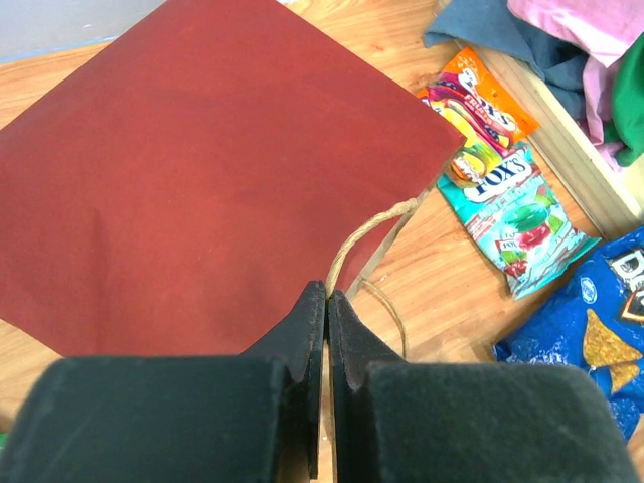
distance camera to pixel <472, 180>:
43 centimetres
pixel <269, 352> distance to camera:
8 centimetres
deeper object, pixel <507, 156> vs pixel <335, 333>:
pixel <507, 156>
pixel <352, 16> z-depth:
49 centimetres
distance from camera to pixel <461, 238>:
45 centimetres
measured depth of pixel <382, 53>:
49 centimetres
Euclidean distance pixel <507, 156> to pixel <269, 352>:
47 centimetres
